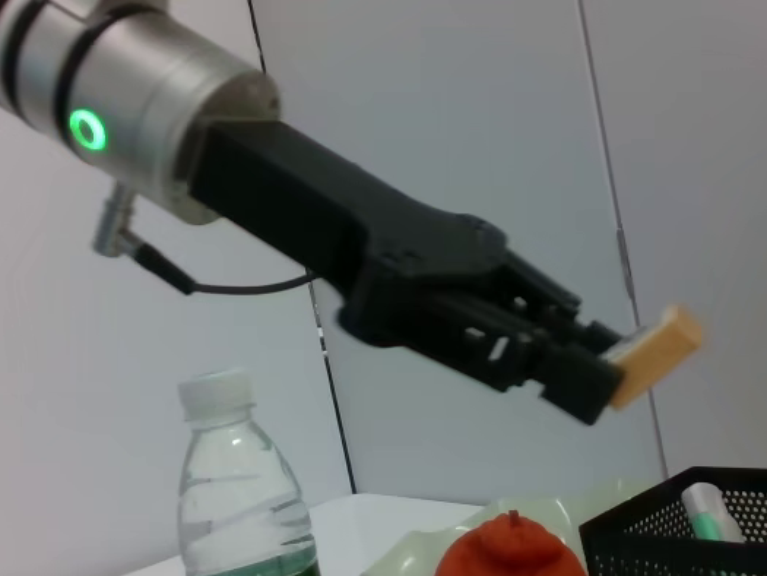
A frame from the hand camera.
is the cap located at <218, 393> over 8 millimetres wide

Yes

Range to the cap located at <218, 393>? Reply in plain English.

The cap located at <218, 393> has a depth from the camera of 399 millimetres.

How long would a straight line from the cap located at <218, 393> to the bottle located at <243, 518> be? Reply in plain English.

A string stretched from the cap located at <218, 393> to the bottle located at <243, 518> would measure 57 millimetres.

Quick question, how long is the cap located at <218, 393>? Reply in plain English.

At full length, the cap located at <218, 393> measures close to 32 millimetres.

